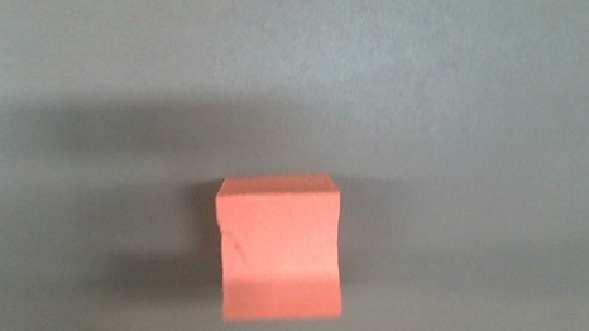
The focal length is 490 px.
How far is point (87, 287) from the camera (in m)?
0.303
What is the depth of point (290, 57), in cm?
27.1
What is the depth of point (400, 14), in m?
0.266
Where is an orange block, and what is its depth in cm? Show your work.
Position in the image: (279, 246)
Endpoints: (220, 249), (337, 245)
Size in pixels = √((337 - 220)² + (249 - 245)²) = 117 px
Physical size ≈ 5.7 cm
Depth = focal length × physical size / size in pixels = 490 × 5.7 / 117 = 23.9 cm
